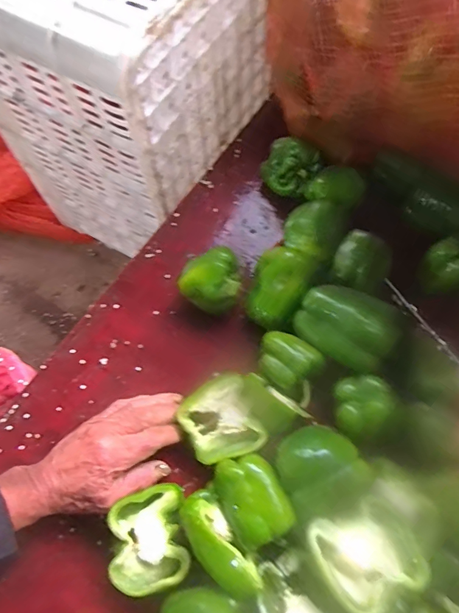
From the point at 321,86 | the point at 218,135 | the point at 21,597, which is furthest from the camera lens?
the point at 218,135

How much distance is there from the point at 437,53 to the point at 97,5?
0.336 m

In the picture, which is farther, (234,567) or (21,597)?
(21,597)

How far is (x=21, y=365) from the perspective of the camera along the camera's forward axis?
55.1 centimetres

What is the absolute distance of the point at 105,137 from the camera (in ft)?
1.835

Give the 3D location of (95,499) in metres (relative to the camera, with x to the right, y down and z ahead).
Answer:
(-0.128, 0.185, 0.424)

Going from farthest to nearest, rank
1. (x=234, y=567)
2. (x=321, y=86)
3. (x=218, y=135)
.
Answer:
(x=218, y=135), (x=321, y=86), (x=234, y=567)

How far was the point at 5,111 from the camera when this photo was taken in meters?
0.625

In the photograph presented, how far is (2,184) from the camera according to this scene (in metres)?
0.854

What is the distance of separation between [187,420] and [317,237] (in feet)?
0.865

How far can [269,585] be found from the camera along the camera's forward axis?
0.418 metres

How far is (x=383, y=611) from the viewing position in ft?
1.167

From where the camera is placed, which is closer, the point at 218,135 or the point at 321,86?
the point at 321,86

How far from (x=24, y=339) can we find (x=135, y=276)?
1.238ft

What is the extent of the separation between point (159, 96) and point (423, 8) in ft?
0.920

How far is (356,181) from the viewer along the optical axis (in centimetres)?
56.6

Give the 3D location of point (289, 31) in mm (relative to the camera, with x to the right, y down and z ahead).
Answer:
(69, -316, 512)

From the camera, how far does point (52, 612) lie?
42.4 cm

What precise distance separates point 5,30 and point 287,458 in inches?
22.55

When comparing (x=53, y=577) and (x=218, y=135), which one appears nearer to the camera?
(x=53, y=577)

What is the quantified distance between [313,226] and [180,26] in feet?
0.872

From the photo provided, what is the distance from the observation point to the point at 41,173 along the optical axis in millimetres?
762

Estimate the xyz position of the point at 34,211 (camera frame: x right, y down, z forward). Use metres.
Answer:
(-0.380, -0.185, 0.864)
